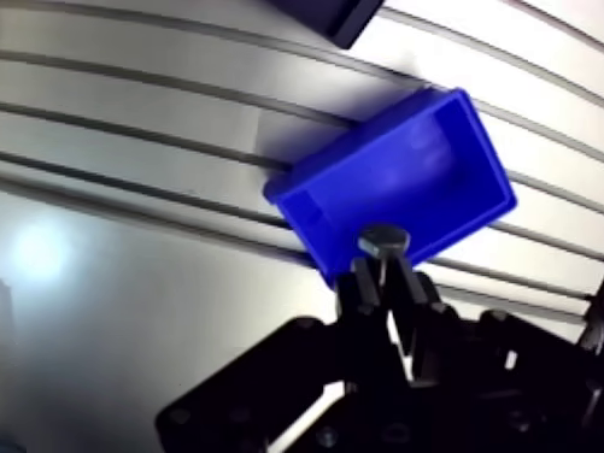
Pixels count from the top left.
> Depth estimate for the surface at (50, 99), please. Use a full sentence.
The surface at (50, 99) is at a depth of 0.361m.
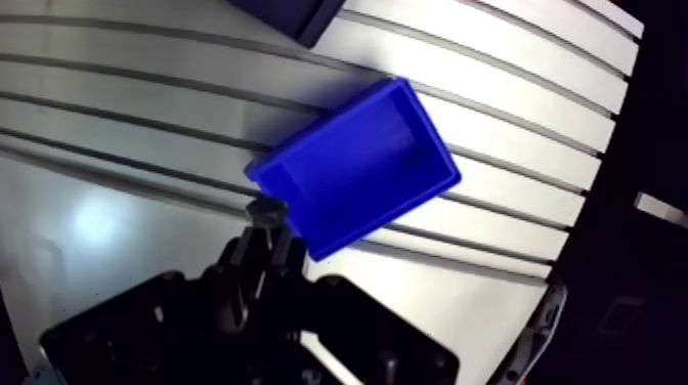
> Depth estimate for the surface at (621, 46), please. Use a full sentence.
The surface at (621, 46) is at a depth of 0.335m.
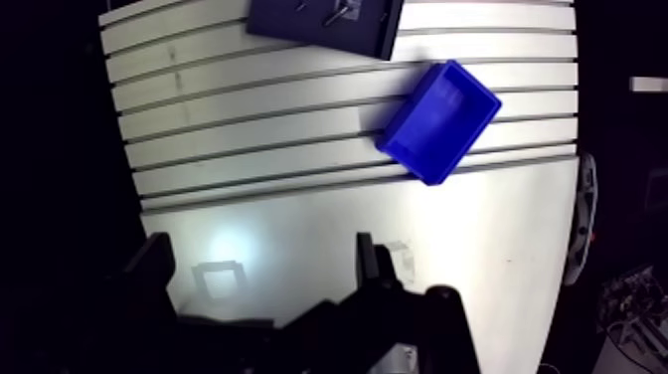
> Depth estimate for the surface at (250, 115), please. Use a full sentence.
The surface at (250, 115) is at a depth of 0.570m.
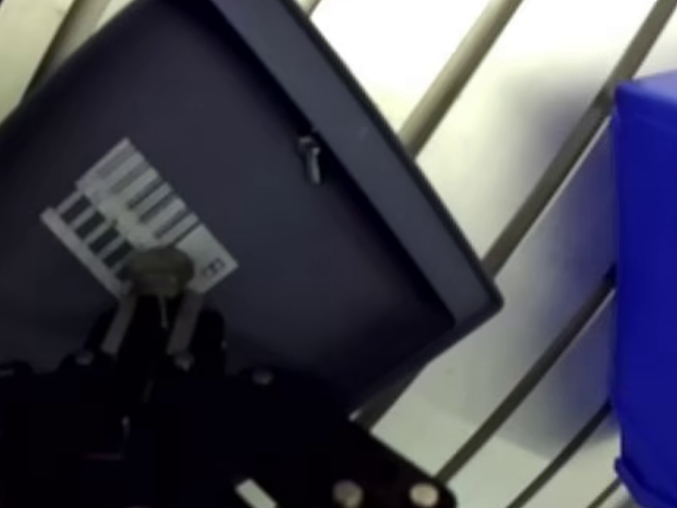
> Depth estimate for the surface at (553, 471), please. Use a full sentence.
The surface at (553, 471) is at a depth of 0.253m.
